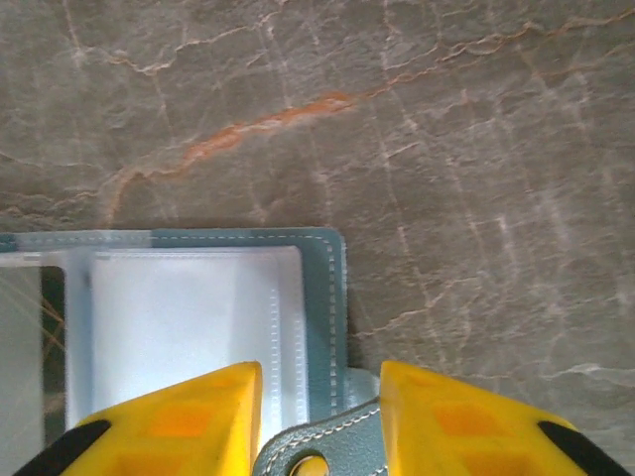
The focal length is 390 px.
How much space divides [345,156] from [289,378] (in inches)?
2.56

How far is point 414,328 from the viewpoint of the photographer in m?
0.110

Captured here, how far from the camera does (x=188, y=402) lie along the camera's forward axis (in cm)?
7.1

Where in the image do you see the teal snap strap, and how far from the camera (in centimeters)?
(322, 449), 9.6 centimeters

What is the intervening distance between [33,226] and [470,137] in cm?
14.2

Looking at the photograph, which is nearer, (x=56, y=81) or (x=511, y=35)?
(x=511, y=35)

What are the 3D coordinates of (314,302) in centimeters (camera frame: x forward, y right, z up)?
(11.1, -0.2, -2.0)

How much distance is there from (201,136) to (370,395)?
0.091 meters

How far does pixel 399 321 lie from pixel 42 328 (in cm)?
10.6

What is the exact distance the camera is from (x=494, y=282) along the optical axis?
10.5cm

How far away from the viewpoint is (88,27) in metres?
0.121

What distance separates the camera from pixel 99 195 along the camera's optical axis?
0.408ft

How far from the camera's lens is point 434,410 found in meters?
0.068

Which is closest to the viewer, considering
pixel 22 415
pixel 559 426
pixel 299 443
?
pixel 559 426

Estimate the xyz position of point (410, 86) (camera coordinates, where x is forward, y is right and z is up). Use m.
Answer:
(0.106, 0.024, 0.041)

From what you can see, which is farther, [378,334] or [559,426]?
[378,334]

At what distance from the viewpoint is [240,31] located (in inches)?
4.45

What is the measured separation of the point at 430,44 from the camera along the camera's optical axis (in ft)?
0.342
